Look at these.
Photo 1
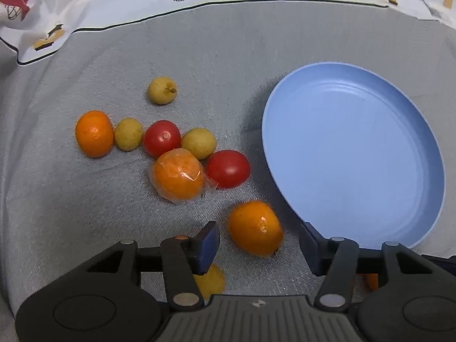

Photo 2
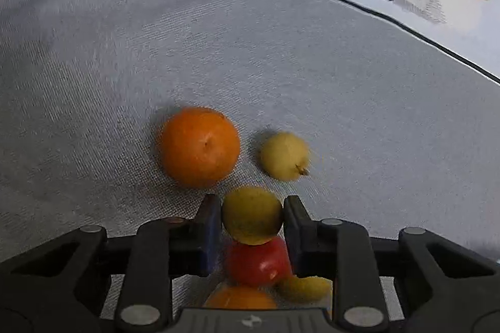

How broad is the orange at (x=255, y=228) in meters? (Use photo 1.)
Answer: 0.035 m
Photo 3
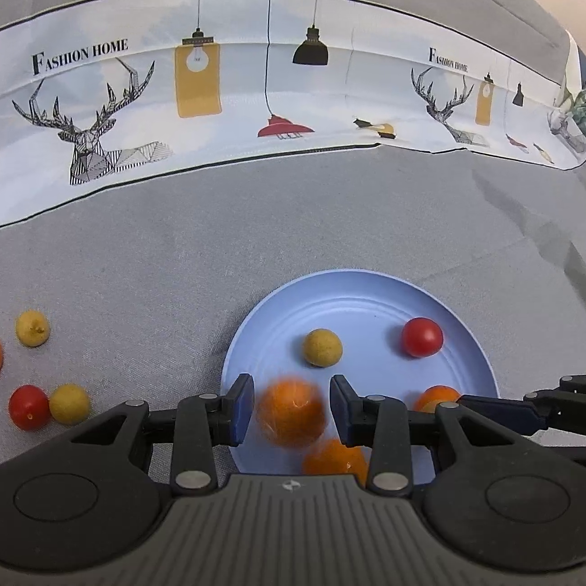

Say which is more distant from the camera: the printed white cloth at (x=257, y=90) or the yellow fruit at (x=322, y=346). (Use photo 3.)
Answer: Looks like the printed white cloth.
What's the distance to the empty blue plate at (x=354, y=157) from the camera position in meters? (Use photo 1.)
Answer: Estimated at 0.228 m.
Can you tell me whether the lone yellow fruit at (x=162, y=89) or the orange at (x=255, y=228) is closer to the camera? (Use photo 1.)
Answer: Going with the orange.
